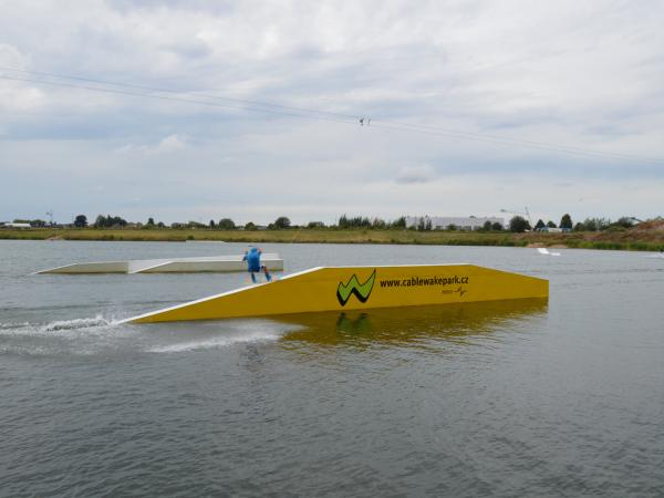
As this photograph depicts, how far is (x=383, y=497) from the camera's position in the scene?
5.85m

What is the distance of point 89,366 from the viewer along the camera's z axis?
35.3 feet

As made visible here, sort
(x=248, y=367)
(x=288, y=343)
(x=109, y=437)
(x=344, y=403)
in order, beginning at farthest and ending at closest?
(x=288, y=343) > (x=248, y=367) > (x=344, y=403) > (x=109, y=437)

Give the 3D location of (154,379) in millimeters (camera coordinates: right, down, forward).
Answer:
(-3411, 2497, 10039)

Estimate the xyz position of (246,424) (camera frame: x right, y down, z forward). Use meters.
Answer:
(-1.27, 2.60, 7.76)

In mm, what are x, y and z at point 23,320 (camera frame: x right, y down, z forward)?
(-9628, 2230, 16328)

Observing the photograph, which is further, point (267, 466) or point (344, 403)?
point (344, 403)

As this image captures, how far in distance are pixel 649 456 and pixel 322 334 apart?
902 cm

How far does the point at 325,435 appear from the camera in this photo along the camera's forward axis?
745 cm

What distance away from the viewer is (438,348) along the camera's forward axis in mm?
13367

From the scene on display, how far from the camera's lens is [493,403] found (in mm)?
9062

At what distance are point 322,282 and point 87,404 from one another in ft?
37.7

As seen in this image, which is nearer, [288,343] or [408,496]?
[408,496]

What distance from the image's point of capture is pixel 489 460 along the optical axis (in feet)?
22.5

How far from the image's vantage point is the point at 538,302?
77.3 ft

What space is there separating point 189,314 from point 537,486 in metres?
12.5

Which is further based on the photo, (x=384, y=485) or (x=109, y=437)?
(x=109, y=437)

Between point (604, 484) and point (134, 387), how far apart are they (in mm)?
7563

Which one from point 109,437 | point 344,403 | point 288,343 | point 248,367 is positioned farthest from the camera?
point 288,343

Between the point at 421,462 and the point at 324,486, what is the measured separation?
1.42 meters

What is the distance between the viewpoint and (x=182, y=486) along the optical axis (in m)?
6.00

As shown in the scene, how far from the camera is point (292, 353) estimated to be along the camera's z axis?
12.4 metres

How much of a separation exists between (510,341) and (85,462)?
11.4 m
